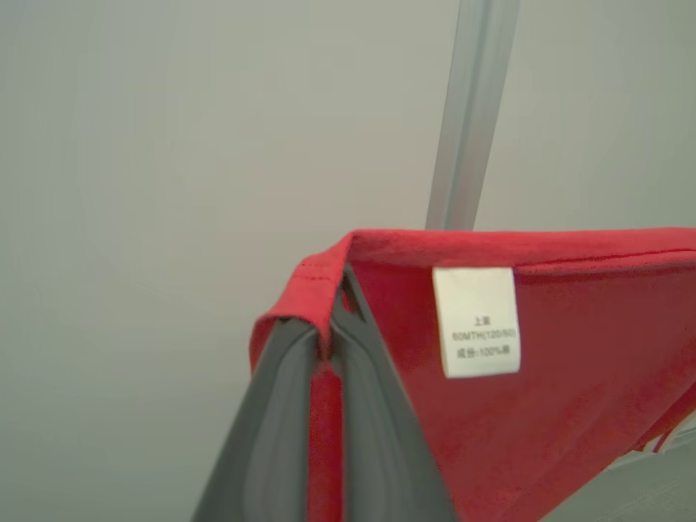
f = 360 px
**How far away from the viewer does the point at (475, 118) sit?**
0.387 meters

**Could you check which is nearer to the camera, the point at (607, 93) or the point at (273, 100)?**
the point at (273, 100)

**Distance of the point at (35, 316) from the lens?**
0.310 meters

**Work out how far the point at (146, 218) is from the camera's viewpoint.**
0.307 meters

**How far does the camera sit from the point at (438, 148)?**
0.386 meters

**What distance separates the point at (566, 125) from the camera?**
0.442 meters

